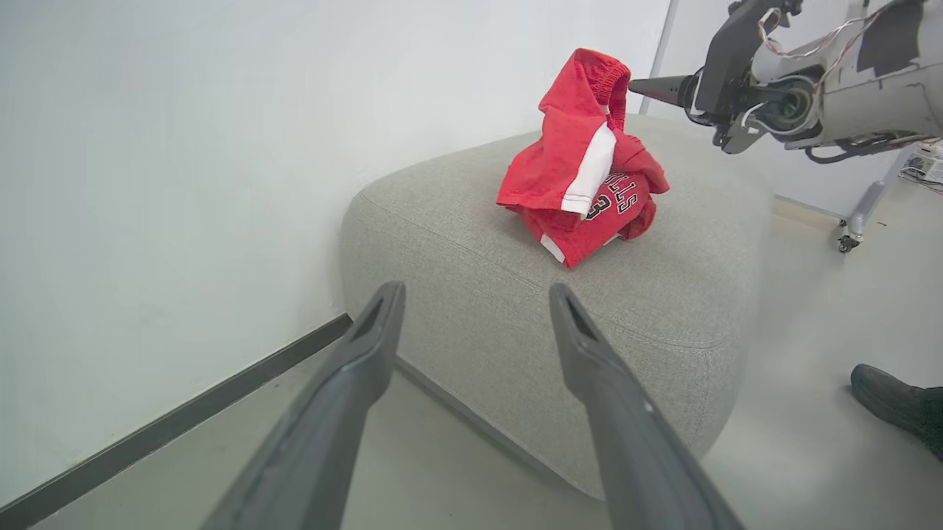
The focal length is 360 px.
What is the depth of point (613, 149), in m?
0.35
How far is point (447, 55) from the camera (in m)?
0.64
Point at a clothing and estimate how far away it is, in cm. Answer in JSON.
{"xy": [584, 179], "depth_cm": 34.3}
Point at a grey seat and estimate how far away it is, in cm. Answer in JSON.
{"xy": [666, 285], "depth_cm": 37.3}
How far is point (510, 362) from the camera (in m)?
0.41
